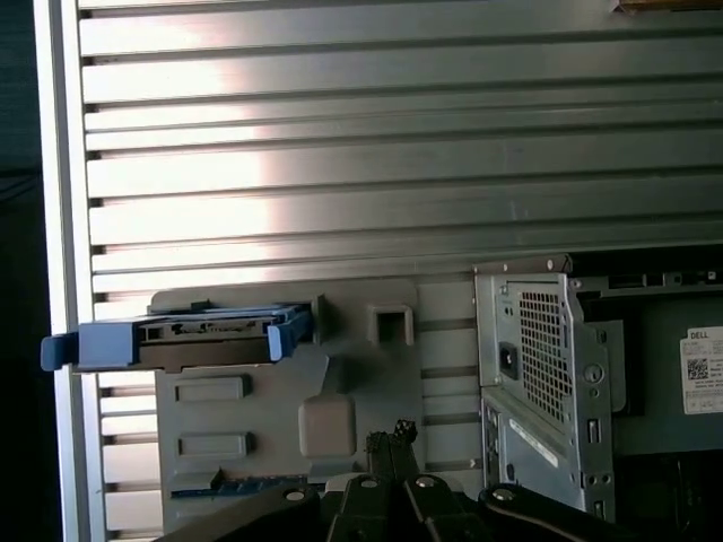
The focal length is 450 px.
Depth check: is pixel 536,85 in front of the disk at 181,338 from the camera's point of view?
nope

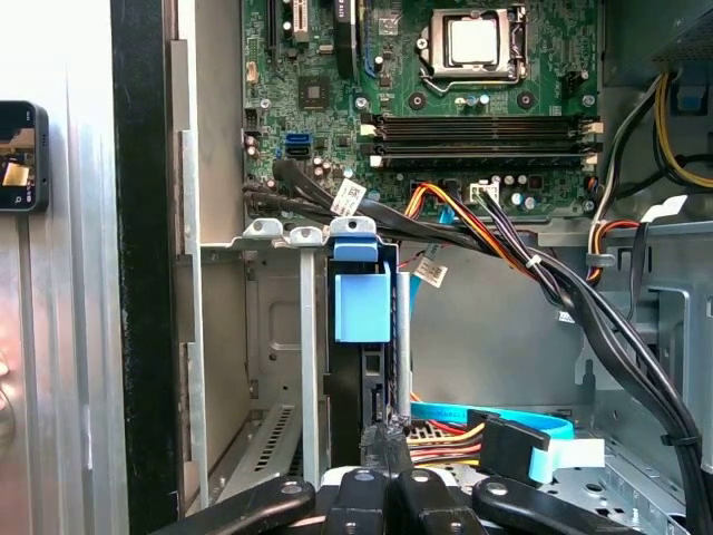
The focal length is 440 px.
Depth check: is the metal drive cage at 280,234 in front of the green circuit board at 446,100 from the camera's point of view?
yep

